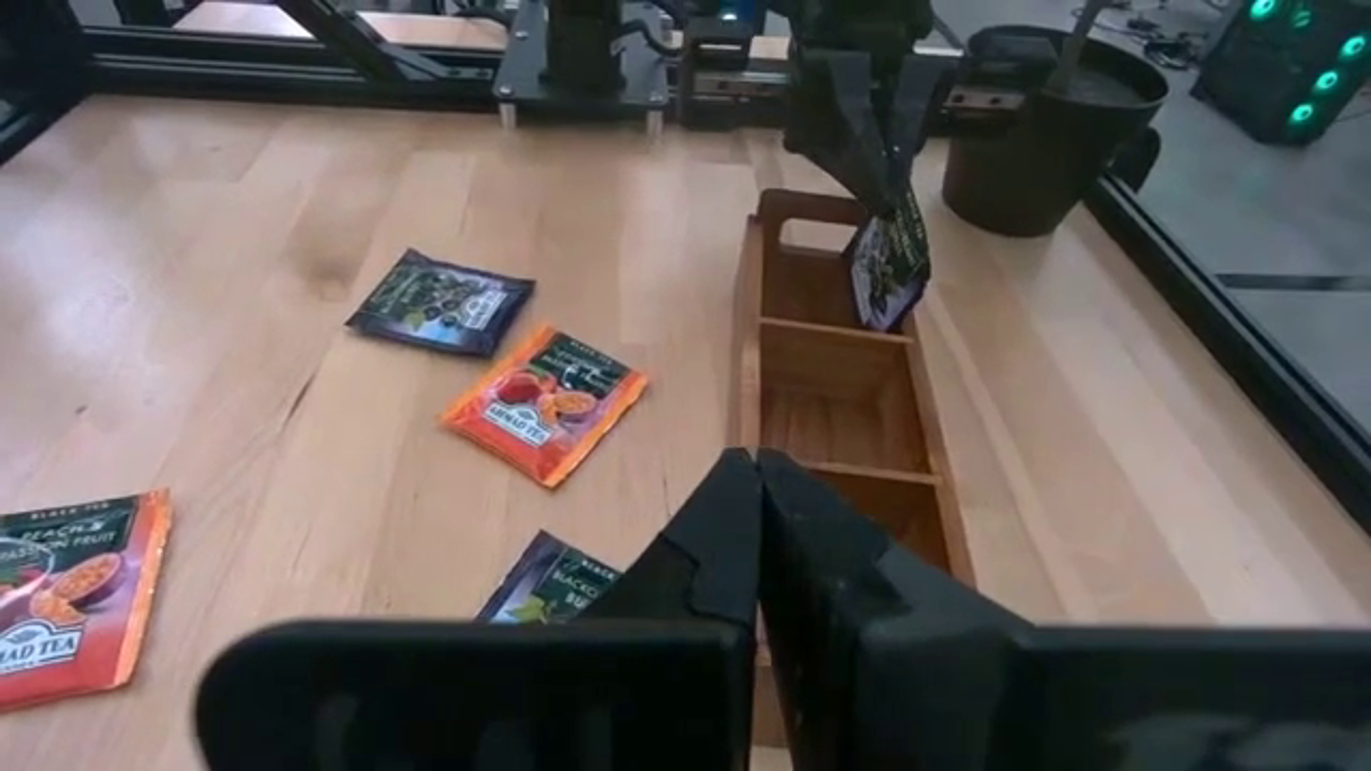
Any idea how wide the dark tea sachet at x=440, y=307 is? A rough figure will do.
8 cm

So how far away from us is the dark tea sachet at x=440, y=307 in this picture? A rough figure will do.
36 cm

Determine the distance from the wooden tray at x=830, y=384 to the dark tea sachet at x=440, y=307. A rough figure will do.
20 cm

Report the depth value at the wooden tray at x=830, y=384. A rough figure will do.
33 cm

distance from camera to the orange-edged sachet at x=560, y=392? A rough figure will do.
33 cm

